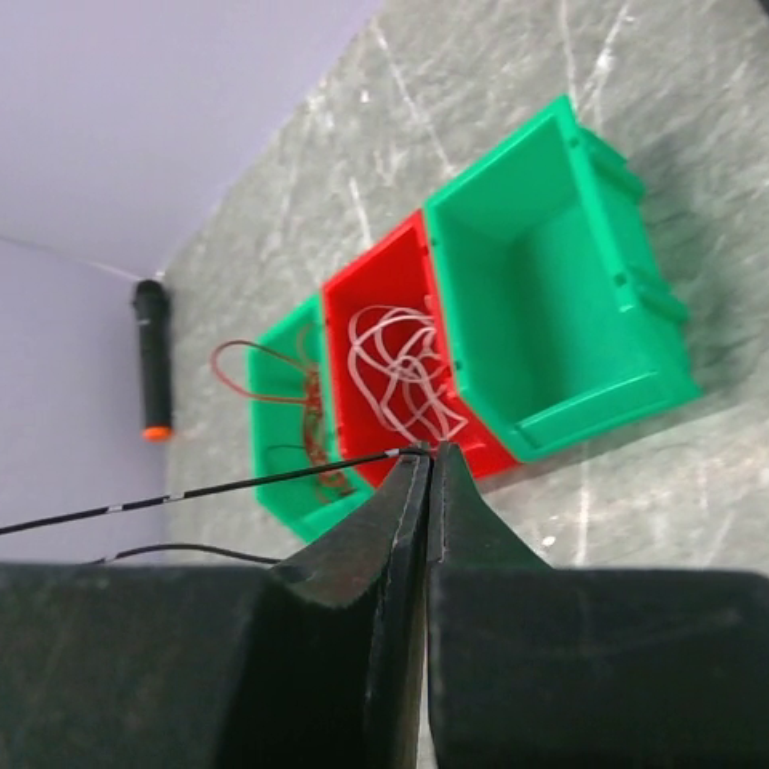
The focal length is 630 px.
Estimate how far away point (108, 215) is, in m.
0.863
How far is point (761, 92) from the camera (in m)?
0.357
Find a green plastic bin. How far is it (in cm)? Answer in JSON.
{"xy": [566, 319], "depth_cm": 42.3}
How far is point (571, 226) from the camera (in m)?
0.432
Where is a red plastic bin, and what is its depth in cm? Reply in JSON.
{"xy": [391, 273], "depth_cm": 47.8}
